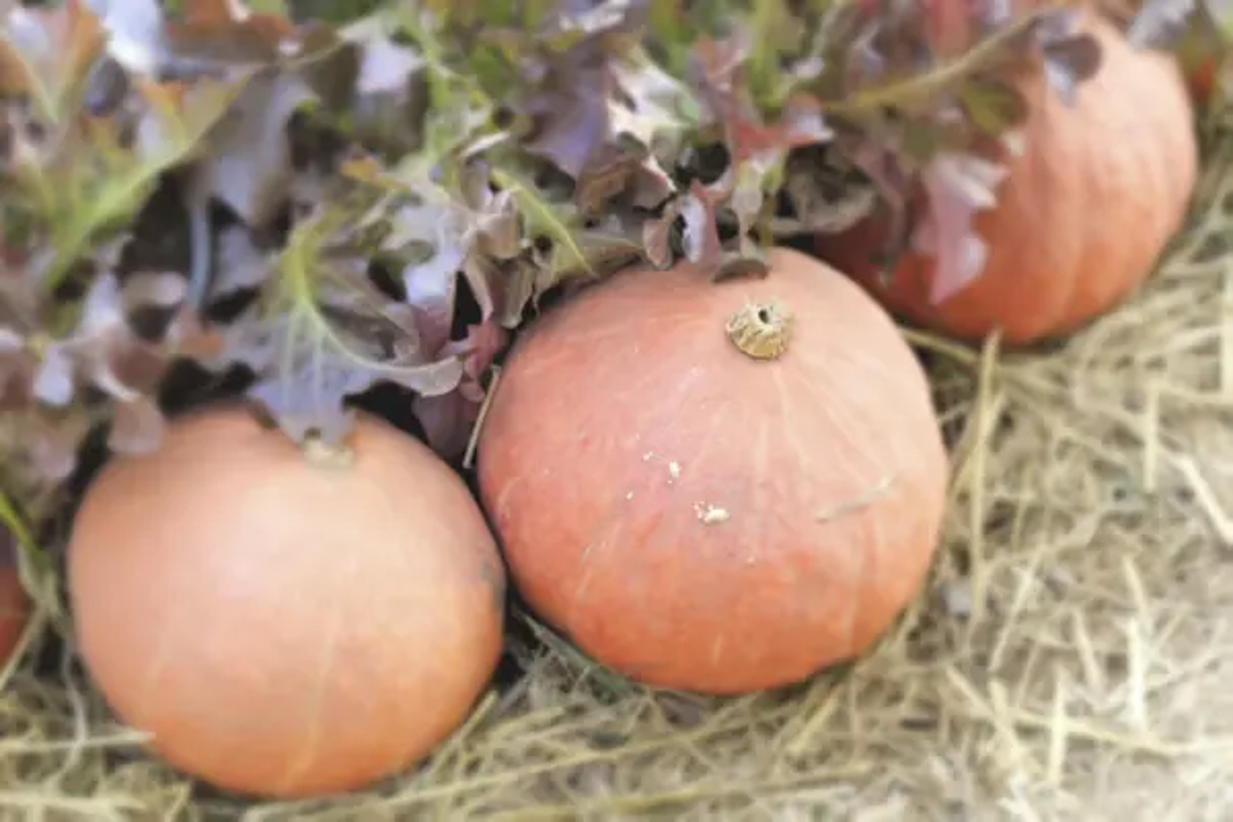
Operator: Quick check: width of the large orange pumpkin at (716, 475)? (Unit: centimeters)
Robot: 23.0 cm wide.
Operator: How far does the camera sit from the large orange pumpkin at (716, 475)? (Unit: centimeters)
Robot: 112.0 cm, roughly.
